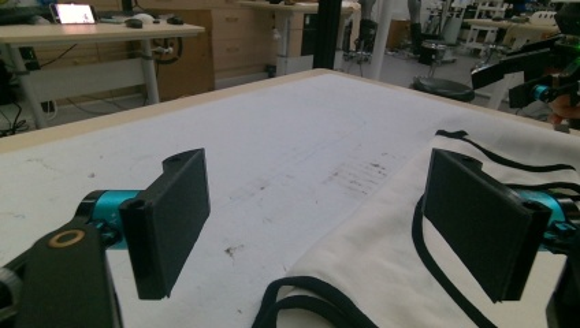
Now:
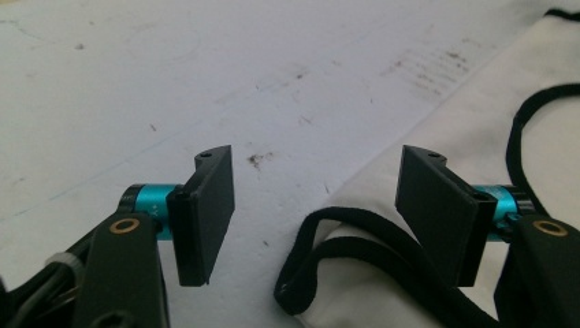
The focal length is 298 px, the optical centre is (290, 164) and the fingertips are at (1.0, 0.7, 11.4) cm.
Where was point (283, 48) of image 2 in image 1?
[250, 168]
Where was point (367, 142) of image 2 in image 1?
[313, 232]
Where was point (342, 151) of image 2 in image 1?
[295, 239]
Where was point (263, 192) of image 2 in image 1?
[236, 274]
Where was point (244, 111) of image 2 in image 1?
[221, 216]
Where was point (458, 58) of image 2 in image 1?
[379, 167]
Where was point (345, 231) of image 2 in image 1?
[298, 292]
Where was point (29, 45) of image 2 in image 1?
[51, 177]
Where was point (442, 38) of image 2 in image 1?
[367, 154]
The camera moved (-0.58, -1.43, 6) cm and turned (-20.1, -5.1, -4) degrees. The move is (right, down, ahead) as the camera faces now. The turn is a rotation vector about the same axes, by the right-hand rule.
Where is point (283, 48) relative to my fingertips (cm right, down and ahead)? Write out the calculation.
Match in image 1: (250, 168)
Lens distortion: small
Without the rotation = (250, 168) rotated by (20.1, 5.1, 4) degrees = (279, 58)
Parallax in y = 58 − 48 = 10 px
Pixels from centre = 58 − 164 = -106 px
Depth = (focal length × move down − pixels from centre × move ahead) ÷ parallax = (298 × (-1.43) − (-106) × 6) ÷ 10 = (-426.14 − (-636)) ÷ 10 = 209.86 ÷ 10 = 21.0 cm
Right of the camera = (x − centre x) × depth ÷ focal length = (283 − 290) × 21.0 ÷ 298 = -0.5 cm
Down from the camera = (y − centre y) × depth ÷ focal length = (48 − 164) × 21.0 ÷ 298 = -8.2 cm
From the fingertips = (right, down, depth) − fingertips = (-0.5, -8.2, 21.0) − (1.0, 0.7, 11.4) = (-1.5, -8.9, 9.6) cm
Between the fingers? no
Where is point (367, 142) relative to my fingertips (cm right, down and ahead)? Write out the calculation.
Match in image 1: (313, 232)
Lens distortion: small
Without the rotation = (313, 232) rotated by (20.1, 5.1, 4) degrees = (338, 129)
Parallax in x = 338 − 367 = -29 px
Pixels from centre = 338 − 290 = 48 px
Depth = (focal length × move right − pixels from centre × move ahead) ÷ parallax = (298 × (-0.58) − 48 × 6) ÷ (-29) = (-172.84 − 288) ÷ (-29) = -460.84 ÷ (-29) = 15.9 cm
Right of the camera = (x − centre x) × depth ÷ focal length = (367 − 290) × 15.9 ÷ 298 = 4.1 cm
Down from the camera = (y − centre y) × depth ÷ focal length = (142 − 164) × 15.9 ÷ 298 = -1.2 cm
From the fingertips = (right, down, depth) − fingertips = (4.1, -1.2, 15.9) − (1.0, 0.7, 11.4) = (3.1, -1.9, 4.5) cm
Between the fingers? no
